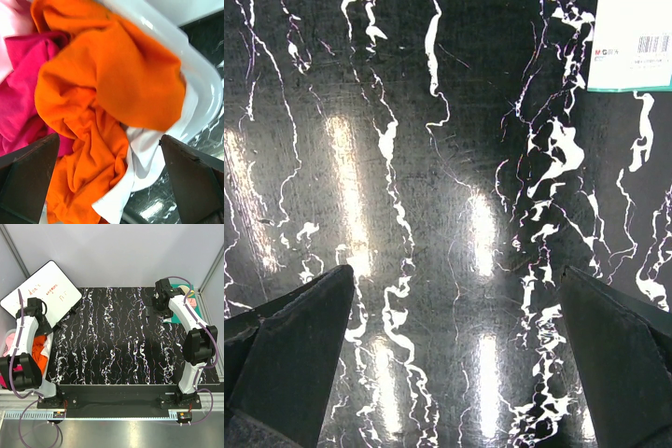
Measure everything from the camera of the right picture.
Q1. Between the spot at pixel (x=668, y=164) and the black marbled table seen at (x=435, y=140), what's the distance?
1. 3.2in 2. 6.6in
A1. 2

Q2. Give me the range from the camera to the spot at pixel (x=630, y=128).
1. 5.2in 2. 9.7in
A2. 2

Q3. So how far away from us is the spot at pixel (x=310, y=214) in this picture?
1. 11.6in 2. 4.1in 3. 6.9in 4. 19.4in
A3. 1

